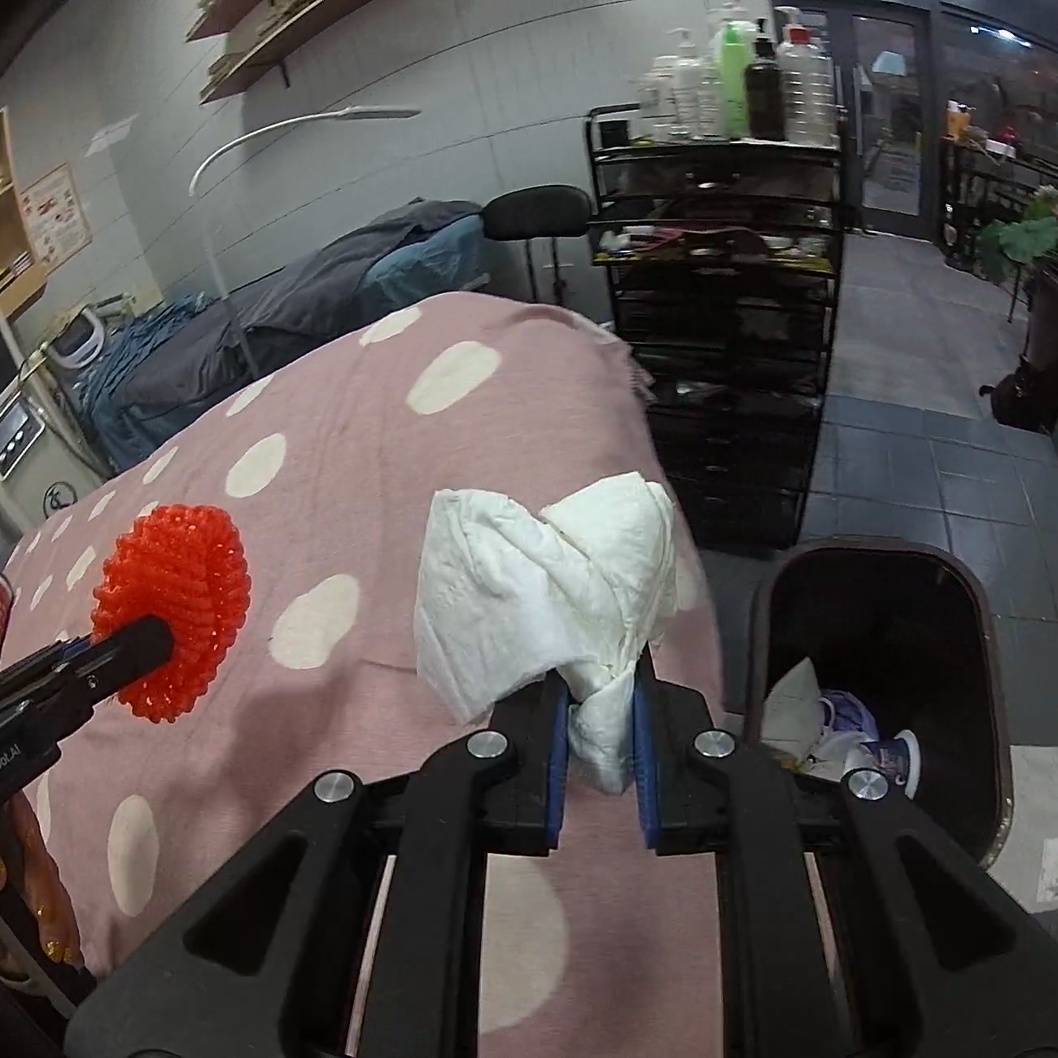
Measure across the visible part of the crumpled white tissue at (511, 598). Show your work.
Real size ≈ 5.8 cm
Edges: (419, 570), (652, 641)
Size in pixels = √((652 − 419)² + (641 − 570)²) = 244 px
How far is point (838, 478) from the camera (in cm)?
117.8
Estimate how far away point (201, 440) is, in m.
0.43
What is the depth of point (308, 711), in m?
0.18
